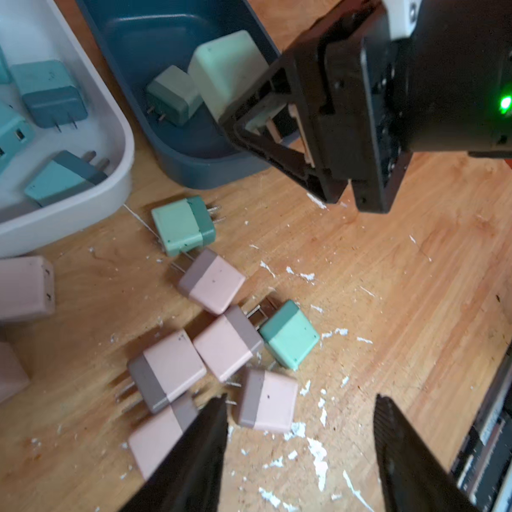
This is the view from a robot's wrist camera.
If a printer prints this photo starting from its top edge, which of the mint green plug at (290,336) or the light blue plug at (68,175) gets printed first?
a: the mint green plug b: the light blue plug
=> b
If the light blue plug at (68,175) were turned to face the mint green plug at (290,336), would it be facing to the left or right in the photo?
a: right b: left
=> a
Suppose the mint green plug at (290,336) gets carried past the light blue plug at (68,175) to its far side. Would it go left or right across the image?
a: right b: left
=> b
